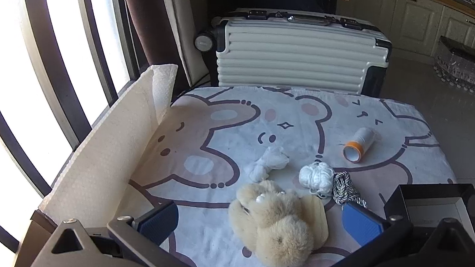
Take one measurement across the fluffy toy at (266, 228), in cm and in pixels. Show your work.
Physical size ≈ 9.7 cm
Opposite edges: (240, 238), (302, 215)
Apparent size = √((302 - 240)² + (238 - 215)²) = 66 px
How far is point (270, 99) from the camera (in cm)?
64.7
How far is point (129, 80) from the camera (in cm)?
64.2
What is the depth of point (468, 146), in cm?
78.7
